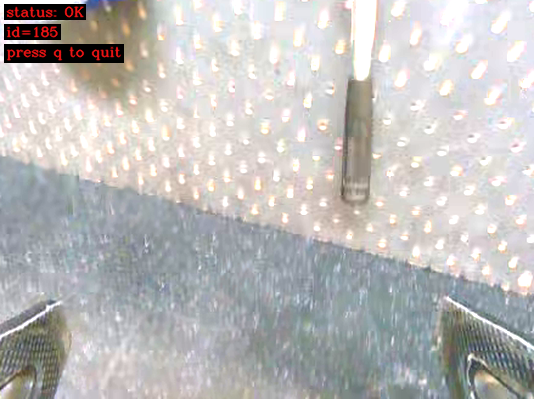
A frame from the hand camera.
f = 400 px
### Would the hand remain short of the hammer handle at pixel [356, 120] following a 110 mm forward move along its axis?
yes

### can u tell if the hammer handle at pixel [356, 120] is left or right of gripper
right

